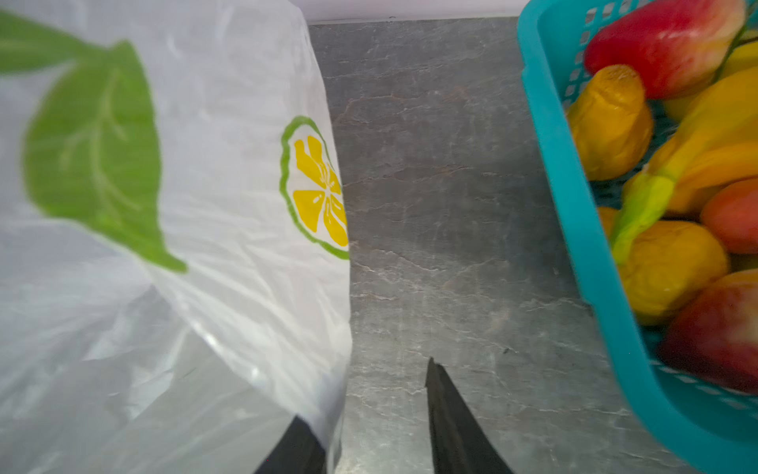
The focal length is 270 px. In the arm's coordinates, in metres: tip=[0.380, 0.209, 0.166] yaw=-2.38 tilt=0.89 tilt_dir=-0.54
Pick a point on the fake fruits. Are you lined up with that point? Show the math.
Fake fruits: pixel (664, 164)
Going straight down, the gripper lands at: (435, 356)
Gap right in the picture ~ 0.138 m
Gap up in the picture ~ 0.091 m
Picture right, in the arm's axes = (cos(yaw), sin(yaw)) = (cos(-2.38), sin(-2.38)) = (-0.724, -0.690)
Picture up, in the arm's axes = (-sin(yaw), cos(yaw)) = (0.690, -0.724)
Move = gap right * picture right + gap up * picture up = 0.138 * (-0.724, -0.690) + 0.091 * (0.690, -0.724) = (-0.037, -0.161) m
New position = tip + move = (0.380, 0.209) + (-0.037, -0.161) = (0.343, 0.048) m
Length of the move = sqrt((-0.037)**2 + (-0.161)**2) = 0.165 m
Lined up (within 0.02 m)? 0.165 >= 0.02, so no
